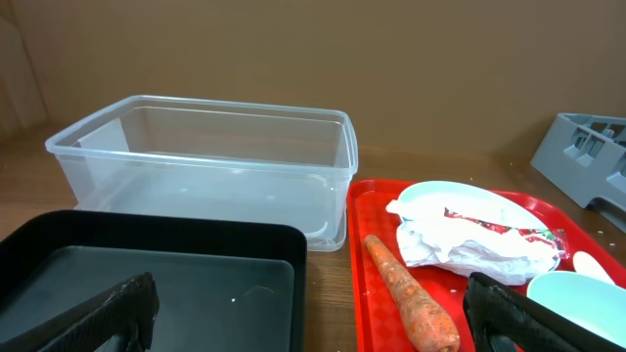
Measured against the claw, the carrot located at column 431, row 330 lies right.
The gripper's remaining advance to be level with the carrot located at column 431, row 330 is 3.7 inches.
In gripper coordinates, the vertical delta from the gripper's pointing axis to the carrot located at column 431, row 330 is 5.4 inches down.
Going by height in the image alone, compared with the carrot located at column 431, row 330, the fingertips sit higher.
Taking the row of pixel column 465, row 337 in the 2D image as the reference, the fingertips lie above it.
